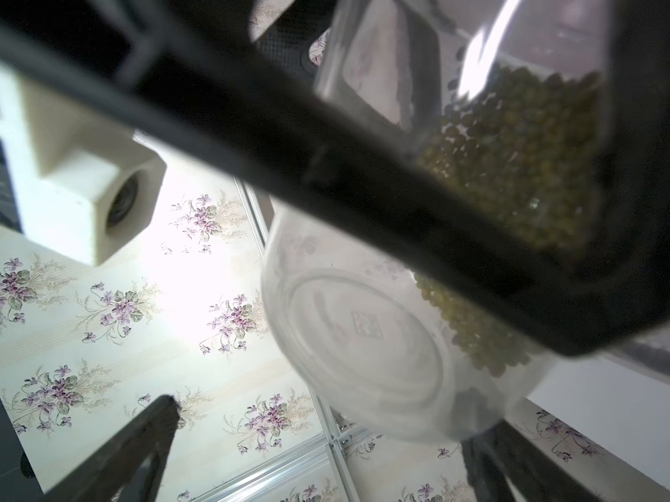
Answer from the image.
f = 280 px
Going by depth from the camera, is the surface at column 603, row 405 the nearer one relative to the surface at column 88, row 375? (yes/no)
Yes
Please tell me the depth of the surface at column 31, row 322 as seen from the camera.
The surface at column 31, row 322 sits 499 millimetres from the camera.
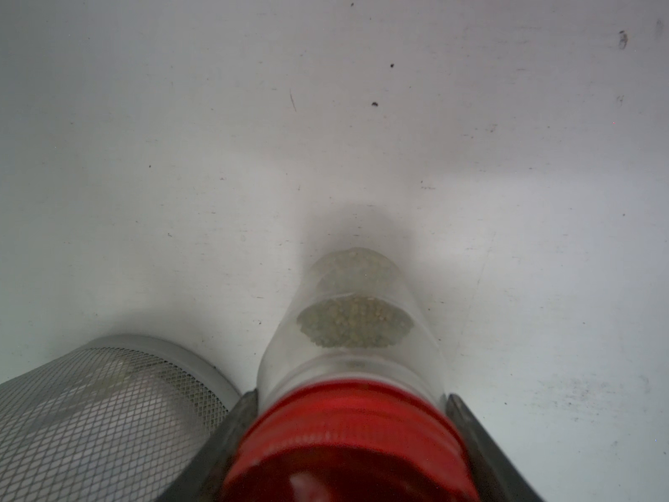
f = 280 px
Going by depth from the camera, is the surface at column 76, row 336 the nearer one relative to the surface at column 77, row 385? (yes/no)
No
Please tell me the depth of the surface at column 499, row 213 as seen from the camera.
The surface at column 499, row 213 sits 169 millimetres from the camera.
